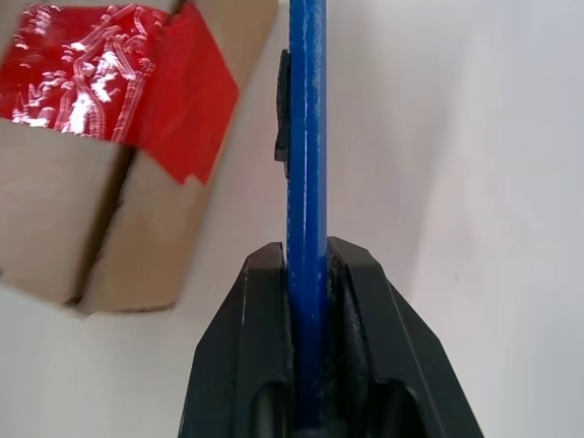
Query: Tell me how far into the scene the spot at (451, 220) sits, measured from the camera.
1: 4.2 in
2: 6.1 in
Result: 2
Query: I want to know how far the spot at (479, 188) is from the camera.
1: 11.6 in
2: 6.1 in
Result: 2
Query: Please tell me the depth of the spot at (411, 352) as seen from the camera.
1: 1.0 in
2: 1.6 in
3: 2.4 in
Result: 3
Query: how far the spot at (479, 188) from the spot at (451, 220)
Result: 0.6 in
